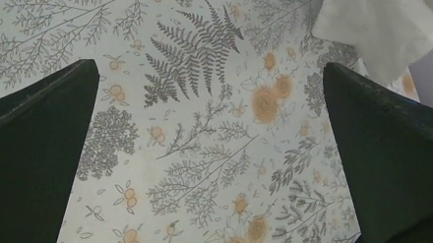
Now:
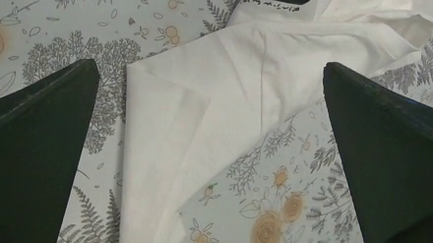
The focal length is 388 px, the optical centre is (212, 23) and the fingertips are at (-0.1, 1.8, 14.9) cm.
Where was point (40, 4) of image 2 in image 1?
out of view
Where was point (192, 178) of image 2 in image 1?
[152, 221]
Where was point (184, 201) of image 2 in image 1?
out of view
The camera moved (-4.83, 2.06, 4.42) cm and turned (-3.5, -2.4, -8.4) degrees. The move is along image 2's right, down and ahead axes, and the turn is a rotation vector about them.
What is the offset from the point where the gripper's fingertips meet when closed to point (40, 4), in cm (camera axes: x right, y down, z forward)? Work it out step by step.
In image 1: out of view, so can't triangulate
Depth by eye: about 27.0 cm
Right of the camera = (x - centre x) * depth / focal length = (40 - 212) * 27.0 / 388 = -12.0 cm
Down from the camera = (y - centre y) * depth / focal length = (4 - 23) * 27.0 / 388 = -1.3 cm
Offset = (right, down, depth) - fingertips = (-12.0, -1.3, 27.0) - (-0.1, 1.8, 14.9) = (-11.9, -3.1, 12.1) cm
Would the fingertips close on that exact spot? no
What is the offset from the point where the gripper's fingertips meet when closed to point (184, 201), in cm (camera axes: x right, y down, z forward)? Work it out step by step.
In image 1: out of view, so can't triangulate
Depth by eye: about 30.7 cm
Right of the camera = (x - centre x) * depth / focal length = (184 - 212) * 30.7 / 388 = -2.2 cm
Down from the camera = (y - centre y) * depth / focal length = (201 - 23) * 30.7 / 388 = 14.1 cm
Offset = (right, down, depth) - fingertips = (-2.2, 14.1, 30.7) - (-0.1, 1.8, 14.9) = (-2.1, 12.3, 15.8) cm
Would the fingertips close on that exact spot? no
